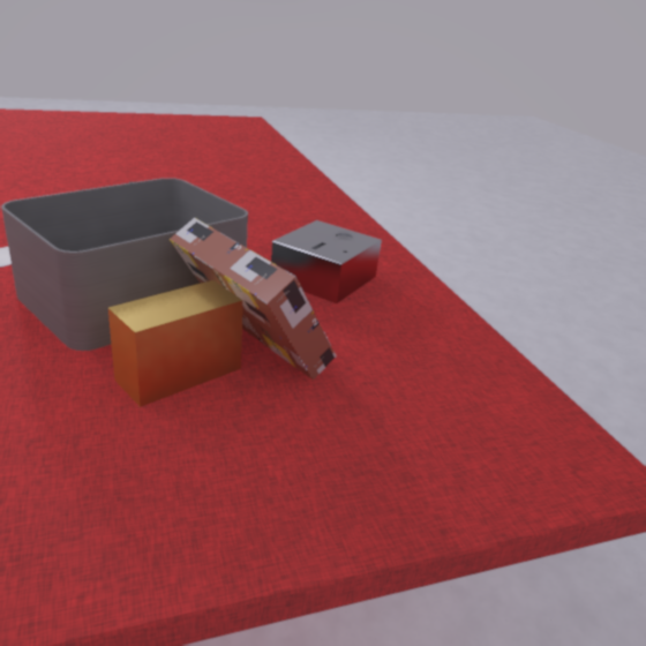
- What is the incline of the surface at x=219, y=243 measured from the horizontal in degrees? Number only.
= 31
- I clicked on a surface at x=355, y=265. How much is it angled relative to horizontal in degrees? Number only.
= 90
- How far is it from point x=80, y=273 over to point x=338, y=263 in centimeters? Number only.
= 29.3
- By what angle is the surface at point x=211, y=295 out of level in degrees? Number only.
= 0
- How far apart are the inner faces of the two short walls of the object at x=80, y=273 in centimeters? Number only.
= 21.6
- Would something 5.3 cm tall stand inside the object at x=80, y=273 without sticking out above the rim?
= Yes
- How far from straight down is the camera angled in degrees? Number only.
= 61
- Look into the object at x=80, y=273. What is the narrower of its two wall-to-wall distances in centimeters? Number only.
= 16.1
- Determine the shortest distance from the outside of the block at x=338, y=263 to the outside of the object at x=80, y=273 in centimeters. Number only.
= 5.2
